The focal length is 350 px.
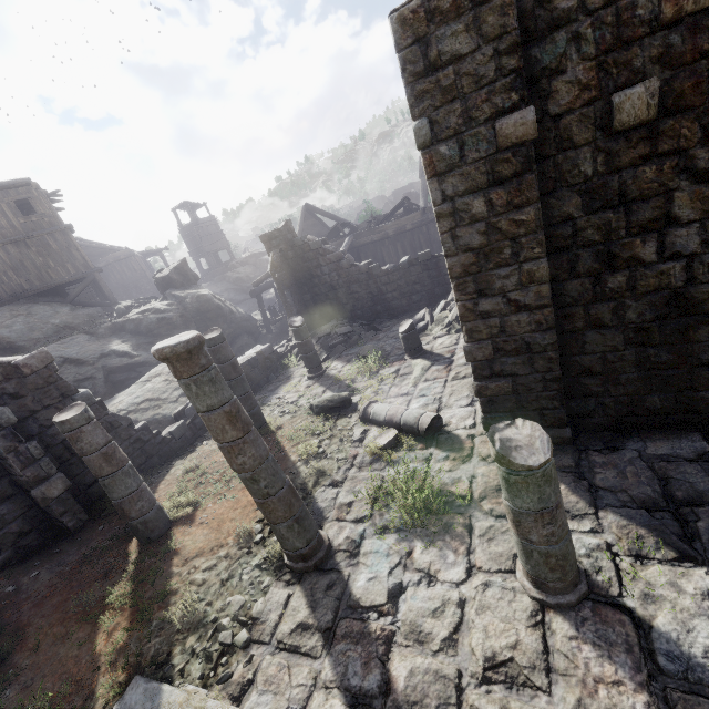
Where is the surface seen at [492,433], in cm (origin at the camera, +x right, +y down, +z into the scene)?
(137, 79, 353)

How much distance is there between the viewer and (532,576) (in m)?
4.03

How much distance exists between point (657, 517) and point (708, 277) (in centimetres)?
313

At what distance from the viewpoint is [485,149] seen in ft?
14.4

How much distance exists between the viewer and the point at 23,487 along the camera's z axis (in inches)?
282

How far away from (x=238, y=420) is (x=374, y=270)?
12.6 meters

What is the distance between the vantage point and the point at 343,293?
17109 mm

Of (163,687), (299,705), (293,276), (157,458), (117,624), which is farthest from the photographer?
(293,276)

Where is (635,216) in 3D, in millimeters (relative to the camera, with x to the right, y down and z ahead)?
(3562, -1749, 4496)

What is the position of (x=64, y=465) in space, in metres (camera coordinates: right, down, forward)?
(-6.53, 2.51, 7.99)

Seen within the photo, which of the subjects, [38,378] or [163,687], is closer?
[163,687]

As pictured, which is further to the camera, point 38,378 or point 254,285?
point 254,285

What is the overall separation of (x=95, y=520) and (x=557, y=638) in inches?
353

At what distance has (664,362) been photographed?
518cm

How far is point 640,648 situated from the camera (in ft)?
11.2

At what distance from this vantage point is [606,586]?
156 inches

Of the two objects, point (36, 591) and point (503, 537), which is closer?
point (503, 537)

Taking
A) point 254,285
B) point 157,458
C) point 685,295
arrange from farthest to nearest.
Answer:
point 254,285 → point 157,458 → point 685,295

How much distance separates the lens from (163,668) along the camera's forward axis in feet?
15.3

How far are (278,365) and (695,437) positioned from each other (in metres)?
12.9

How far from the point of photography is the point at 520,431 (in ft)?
11.6

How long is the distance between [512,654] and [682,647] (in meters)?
1.53

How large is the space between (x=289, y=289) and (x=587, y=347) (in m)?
13.4
